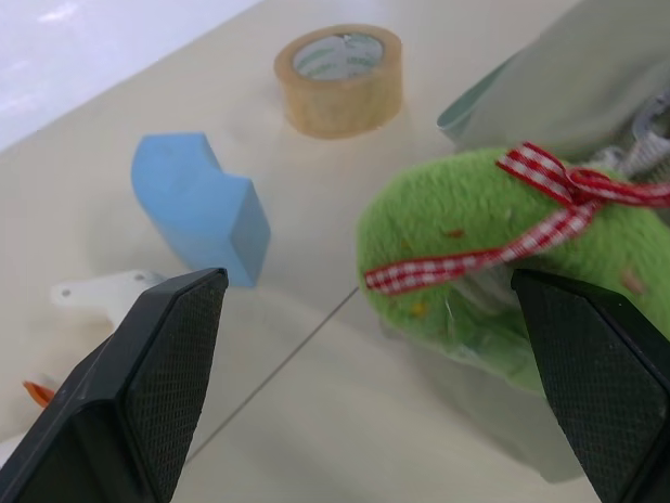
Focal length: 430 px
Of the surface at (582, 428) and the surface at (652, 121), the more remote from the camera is the surface at (652, 121).
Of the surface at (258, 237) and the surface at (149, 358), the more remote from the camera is the surface at (258, 237).
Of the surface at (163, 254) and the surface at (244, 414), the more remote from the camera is the surface at (163, 254).
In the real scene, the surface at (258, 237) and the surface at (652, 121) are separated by 0.215 m, point to point.
